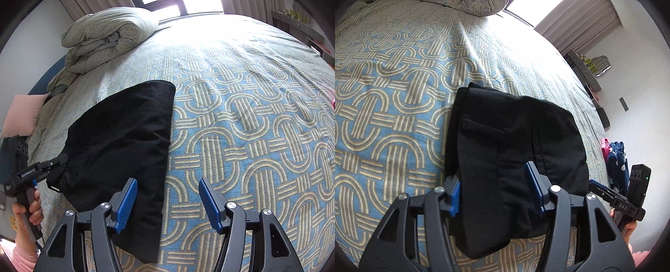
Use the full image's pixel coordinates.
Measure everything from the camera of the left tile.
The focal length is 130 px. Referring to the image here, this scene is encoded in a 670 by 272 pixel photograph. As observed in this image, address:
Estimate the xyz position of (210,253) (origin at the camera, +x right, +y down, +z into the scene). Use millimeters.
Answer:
(47, 119, 101)

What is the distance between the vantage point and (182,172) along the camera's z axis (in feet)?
0.527

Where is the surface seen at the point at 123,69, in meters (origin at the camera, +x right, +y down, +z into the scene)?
(-0.171, -0.292, 0.411)

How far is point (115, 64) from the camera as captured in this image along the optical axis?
0.500 meters

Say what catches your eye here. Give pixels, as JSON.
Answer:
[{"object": "rolled grey-green duvet", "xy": [108, 39]}]

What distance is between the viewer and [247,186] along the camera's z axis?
124 millimetres

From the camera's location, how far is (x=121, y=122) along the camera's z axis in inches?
7.73

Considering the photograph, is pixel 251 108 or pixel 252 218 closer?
pixel 252 218

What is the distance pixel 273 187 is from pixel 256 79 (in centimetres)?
20.3

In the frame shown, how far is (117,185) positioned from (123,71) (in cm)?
43.6

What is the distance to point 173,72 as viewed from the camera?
276mm

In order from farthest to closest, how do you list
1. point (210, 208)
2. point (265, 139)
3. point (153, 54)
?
point (153, 54)
point (265, 139)
point (210, 208)

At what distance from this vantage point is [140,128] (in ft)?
0.551

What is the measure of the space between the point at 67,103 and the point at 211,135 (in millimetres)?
702

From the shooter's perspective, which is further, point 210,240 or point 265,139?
point 265,139

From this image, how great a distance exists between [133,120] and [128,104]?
3.9 cm

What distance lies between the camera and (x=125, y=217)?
0.080 m

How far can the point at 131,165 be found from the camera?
15.1 centimetres
